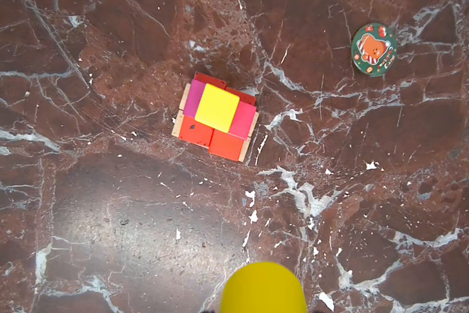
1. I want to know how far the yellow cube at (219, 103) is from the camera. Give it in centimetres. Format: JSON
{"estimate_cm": 24.1}
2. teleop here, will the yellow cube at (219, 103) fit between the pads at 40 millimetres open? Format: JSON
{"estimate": true}
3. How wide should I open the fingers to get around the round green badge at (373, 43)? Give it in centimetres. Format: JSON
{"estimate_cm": 4.6}
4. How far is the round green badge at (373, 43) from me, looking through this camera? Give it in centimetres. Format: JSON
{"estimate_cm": 30.6}
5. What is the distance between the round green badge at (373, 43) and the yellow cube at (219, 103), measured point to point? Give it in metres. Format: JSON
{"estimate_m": 0.178}
